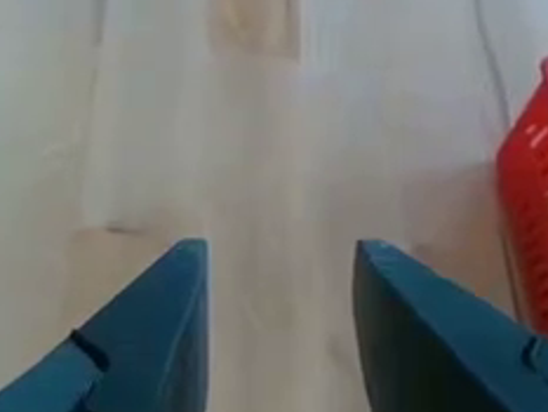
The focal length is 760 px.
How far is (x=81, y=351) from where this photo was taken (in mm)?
71

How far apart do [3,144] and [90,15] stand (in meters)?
0.070

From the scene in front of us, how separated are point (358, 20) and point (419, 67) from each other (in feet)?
0.117

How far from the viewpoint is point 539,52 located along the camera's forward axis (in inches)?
15.28

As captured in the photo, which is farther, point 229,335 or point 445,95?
point 445,95

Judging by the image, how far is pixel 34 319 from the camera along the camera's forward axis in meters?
0.246

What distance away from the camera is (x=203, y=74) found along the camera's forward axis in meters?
0.310

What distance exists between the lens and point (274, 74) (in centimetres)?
32.3

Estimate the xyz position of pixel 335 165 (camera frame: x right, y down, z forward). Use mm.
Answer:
(24, -17, 314)

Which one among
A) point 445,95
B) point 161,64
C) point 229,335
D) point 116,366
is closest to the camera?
point 116,366

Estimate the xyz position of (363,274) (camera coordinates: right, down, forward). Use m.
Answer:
(0.012, 0.009, 0.105)

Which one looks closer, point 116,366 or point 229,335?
point 116,366

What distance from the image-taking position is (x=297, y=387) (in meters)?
0.268

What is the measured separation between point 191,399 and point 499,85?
1.040 ft

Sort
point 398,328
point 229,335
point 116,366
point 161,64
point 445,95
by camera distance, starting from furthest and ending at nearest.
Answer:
1. point 445,95
2. point 161,64
3. point 229,335
4. point 398,328
5. point 116,366

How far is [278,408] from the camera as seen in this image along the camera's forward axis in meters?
0.263

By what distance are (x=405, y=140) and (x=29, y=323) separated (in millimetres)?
174

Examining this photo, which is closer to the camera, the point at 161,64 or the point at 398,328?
the point at 398,328

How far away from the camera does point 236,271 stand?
0.913 ft

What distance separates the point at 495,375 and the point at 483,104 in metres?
0.304

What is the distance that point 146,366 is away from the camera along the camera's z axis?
2.71 inches

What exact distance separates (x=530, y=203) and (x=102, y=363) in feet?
0.897

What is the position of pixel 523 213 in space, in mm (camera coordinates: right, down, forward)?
(101, 2, 319)
